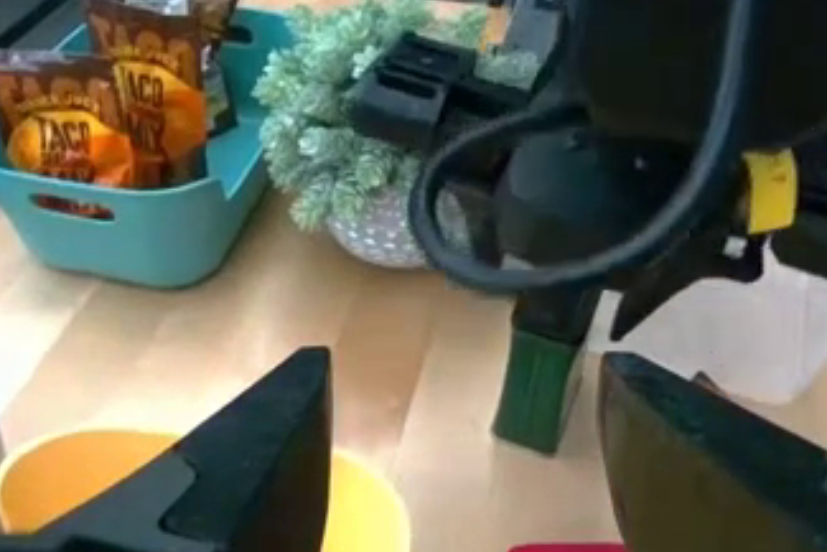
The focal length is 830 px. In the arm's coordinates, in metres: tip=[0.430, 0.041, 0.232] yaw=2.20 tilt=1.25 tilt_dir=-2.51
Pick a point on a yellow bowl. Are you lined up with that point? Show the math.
Yellow bowl: at (54, 471)
Spot straight below the gripper: below the picture
Offset right in the picture ≈ -0.123 m
Offset up in the picture ≈ 0.107 m
Picture right, in the arm's axes = (cos(yaw), sin(yaw)) = (cos(2.20), sin(2.20)) = (-0.589, 0.808)
Picture up, in the arm's axes = (-sin(yaw), cos(yaw)) = (-0.808, -0.589)
Move = offset right · picture right + offset up · picture up = -0.123 · (-0.589, 0.808) + 0.107 · (-0.808, -0.589) = (-0.014, -0.162) m
Goal = tip + move = (0.430, 0.041) + (-0.014, -0.162) = (0.416, -0.121) m
Length of the move = √((-0.014)² + (-0.162)²) = 0.163 m
Lined up (within 0.02 m)? 0.163 ≥ 0.02, so no
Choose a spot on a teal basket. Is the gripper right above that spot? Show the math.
Teal basket: at (164, 240)
Spot straight below the gripper: below the picture
Offset right in the picture ≈ -0.117 m
Offset up in the picture ≈ 0.261 m
Picture right, in the arm's axes = (cos(yaw), sin(yaw)) = (cos(2.20), sin(2.20)) = (-0.589, 0.808)
Picture up, in the arm's axes = (-sin(yaw), cos(yaw)) = (-0.808, -0.589)
Move = offset right · picture right + offset up · picture up = -0.117 · (-0.589, 0.808) + 0.261 · (-0.808, -0.589) = (-0.142, -0.248) m
Goal = tip + move = (0.430, 0.041) + (-0.142, -0.248) = (0.288, -0.207) m
Length of the move = √((-0.142)² + (-0.248)²) = 0.286 m
Lined up (within 0.02 m)? 0.286 ≥ 0.02, so no
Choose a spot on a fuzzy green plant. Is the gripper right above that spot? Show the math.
Fuzzy green plant: at (332, 166)
Spot straight below the gripper: below the picture
Offset right in the picture ≈ -0.030 m
Offset up in the picture ≈ 0.275 m
Picture right, in the arm's axes = (cos(yaw), sin(yaw)) = (cos(2.20), sin(2.20)) = (-0.589, 0.808)
Picture up, in the arm's axes = (-sin(yaw), cos(yaw)) = (-0.808, -0.589)
Move = offset right · picture right + offset up · picture up = -0.030 · (-0.589, 0.808) + 0.275 · (-0.808, -0.589) = (-0.205, -0.186) m
Goal = tip + move = (0.430, 0.041) + (-0.205, -0.186) = (0.225, -0.145) m
Length of the move = √((-0.205)² + (-0.186)²) = 0.277 m
Lined up (within 0.02 m)? 0.277 ≥ 0.02, so no
